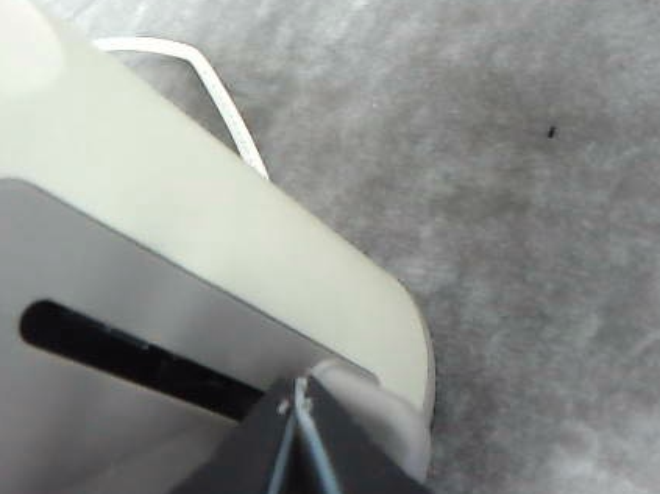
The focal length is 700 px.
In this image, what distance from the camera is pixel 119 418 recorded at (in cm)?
11.6

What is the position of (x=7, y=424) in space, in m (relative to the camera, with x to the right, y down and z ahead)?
(-0.048, 0.026, 0.102)

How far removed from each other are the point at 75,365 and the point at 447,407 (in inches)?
4.62

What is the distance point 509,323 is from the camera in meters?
0.197

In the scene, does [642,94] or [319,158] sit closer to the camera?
[642,94]

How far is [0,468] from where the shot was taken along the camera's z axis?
0.102m

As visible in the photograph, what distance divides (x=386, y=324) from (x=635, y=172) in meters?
0.080

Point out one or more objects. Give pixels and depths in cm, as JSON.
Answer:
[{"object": "lever knob", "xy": [367, 399], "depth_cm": 15.0}]

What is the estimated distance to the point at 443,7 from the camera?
260 millimetres

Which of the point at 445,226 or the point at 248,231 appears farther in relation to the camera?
the point at 445,226

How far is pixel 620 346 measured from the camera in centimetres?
17.8

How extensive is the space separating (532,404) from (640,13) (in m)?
0.120

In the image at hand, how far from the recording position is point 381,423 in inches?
5.81

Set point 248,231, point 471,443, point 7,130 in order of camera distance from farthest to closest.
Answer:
point 471,443, point 248,231, point 7,130

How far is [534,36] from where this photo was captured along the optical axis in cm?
23.2

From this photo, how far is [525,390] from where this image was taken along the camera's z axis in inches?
7.36

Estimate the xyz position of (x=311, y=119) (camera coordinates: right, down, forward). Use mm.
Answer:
(-7, -50, 276)

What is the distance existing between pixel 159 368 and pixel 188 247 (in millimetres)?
24
